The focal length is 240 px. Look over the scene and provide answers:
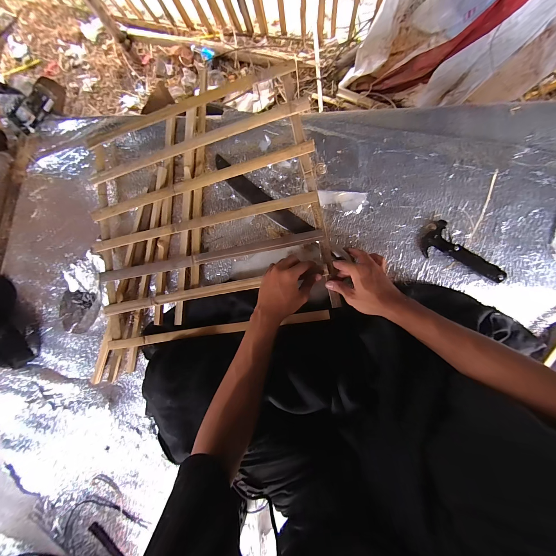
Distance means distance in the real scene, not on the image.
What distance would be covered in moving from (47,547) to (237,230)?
1.002m

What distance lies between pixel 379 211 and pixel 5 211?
1.009 meters

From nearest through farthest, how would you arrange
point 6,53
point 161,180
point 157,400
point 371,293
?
1. point 371,293
2. point 157,400
3. point 161,180
4. point 6,53

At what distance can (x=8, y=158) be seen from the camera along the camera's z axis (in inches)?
26.80

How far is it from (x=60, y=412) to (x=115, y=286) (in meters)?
0.391

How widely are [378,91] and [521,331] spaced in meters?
1.089

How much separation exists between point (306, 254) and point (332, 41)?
4.141 ft

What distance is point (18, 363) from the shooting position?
2.118 ft

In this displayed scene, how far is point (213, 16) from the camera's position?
122.0 cm

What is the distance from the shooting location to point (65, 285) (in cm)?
64.2

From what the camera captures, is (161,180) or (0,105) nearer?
(161,180)

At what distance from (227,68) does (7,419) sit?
166.5 cm

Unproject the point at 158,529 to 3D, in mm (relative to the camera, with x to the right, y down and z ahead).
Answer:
(-124, 262, 250)

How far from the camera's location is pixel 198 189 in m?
0.560

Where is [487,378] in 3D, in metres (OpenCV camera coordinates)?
(0.276, 0.132, 0.316)

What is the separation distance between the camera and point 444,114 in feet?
1.707

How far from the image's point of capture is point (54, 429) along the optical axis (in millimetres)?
644

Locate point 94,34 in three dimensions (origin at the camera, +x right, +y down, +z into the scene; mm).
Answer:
(-1133, -1499, 1480)

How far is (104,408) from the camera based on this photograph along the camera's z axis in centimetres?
62.5

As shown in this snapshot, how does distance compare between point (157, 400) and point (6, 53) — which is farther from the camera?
point (6, 53)

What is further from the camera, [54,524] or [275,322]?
[54,524]

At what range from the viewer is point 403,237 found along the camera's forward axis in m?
0.501

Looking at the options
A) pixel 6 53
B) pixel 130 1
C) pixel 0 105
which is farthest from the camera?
pixel 6 53
